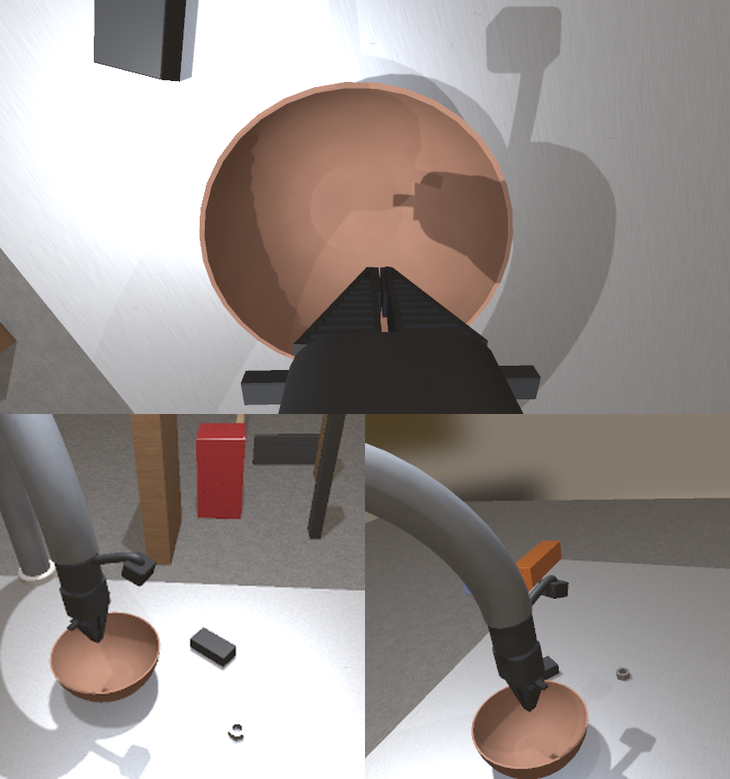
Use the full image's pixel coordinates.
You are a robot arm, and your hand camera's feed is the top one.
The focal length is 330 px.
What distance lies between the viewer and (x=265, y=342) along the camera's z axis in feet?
0.713

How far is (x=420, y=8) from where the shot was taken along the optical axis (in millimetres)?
226

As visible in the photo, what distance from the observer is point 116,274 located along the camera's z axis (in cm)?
28.0

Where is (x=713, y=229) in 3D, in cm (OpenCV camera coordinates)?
(30.9, 1.9, 28.9)

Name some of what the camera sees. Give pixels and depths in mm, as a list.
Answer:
- bowl (352, 208): 266 mm
- block (141, 36): 203 mm

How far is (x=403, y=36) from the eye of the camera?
231mm

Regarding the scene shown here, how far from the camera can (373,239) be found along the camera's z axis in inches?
10.83

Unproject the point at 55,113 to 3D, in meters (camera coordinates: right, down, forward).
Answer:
(-0.226, -0.067, 0.238)

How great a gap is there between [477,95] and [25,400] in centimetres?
190.4

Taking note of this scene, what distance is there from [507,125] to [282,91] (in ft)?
0.567

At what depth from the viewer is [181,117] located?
0.795 ft

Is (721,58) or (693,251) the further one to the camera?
(693,251)

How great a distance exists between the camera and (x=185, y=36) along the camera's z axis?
0.741ft

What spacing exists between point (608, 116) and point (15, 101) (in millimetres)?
441

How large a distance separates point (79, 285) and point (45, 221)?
0.060 m

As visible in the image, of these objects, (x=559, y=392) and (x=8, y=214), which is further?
(x=559, y=392)

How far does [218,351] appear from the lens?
0.309 meters

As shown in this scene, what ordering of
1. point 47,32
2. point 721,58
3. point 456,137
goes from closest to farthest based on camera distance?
point 456,137 → point 47,32 → point 721,58
